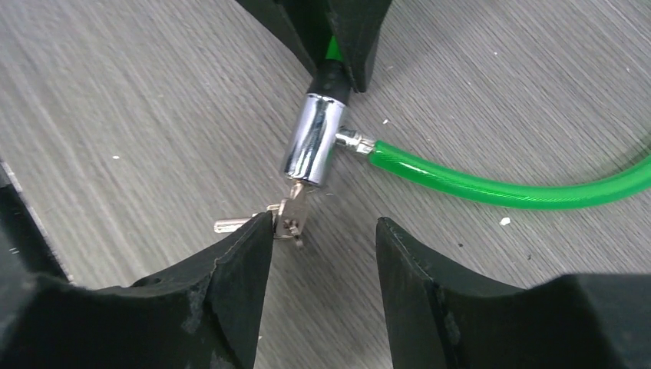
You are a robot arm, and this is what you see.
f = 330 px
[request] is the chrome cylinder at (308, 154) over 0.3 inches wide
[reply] Yes
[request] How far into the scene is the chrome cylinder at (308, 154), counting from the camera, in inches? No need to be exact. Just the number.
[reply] 6
